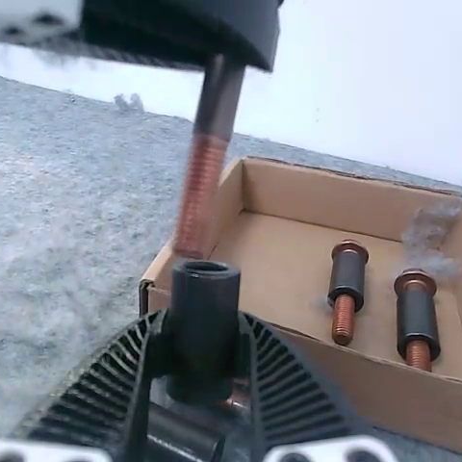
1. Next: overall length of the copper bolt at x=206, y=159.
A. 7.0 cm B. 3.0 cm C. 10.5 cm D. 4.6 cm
B
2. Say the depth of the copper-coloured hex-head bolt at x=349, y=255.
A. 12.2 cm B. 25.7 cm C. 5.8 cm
B
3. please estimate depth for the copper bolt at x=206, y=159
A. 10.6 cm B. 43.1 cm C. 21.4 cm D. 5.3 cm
A
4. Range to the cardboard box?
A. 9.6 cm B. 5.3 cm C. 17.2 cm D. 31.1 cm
D
